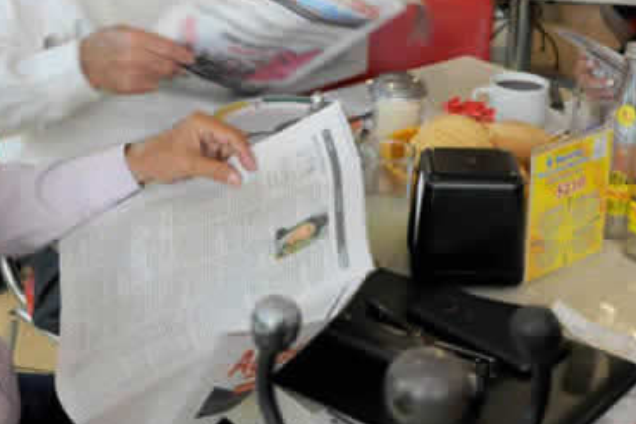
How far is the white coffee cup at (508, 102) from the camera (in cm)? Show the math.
Opposite edges: (475, 91), (550, 102)
True span ≈ 12.9 cm
Span in the image = √((550 - 475)² + (102 - 91)²) = 76 px
Focal length ≈ 1100 px
Depth = focal length · true span / span in the image = 1100 · 12.9 / 76 = 186.7 cm
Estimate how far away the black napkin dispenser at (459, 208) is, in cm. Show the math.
Opposite edges: (466, 148), (466, 286)
True span ≈ 17.2 cm
Span in the image = 286 - 148 = 138 px
Depth = focal length · true span / span in the image = 1100 · 17.2 / 138 = 137.1 cm
